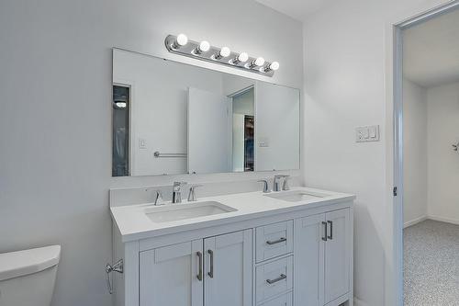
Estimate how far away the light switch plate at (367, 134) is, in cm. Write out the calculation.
Opposite edges: (355, 133), (379, 133)
True size ~ 16.7 cm
Size in the image = 379 - 355 = 24 px
Focal length ~ 240 px
Distance = focal length * true size / size in the image = 240 * 16.7 / 24 = 167.0 cm
